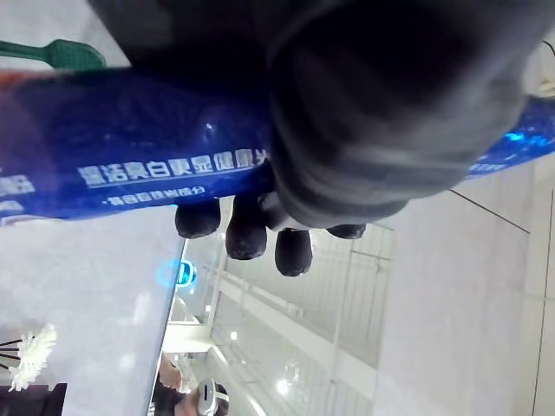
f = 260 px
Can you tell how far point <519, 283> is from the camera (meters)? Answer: 1.077
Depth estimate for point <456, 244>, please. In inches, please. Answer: 33.8
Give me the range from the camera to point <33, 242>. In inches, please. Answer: 13.6
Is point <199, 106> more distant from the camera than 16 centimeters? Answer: No
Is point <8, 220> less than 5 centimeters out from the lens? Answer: No
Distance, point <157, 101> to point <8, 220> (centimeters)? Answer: 5.9
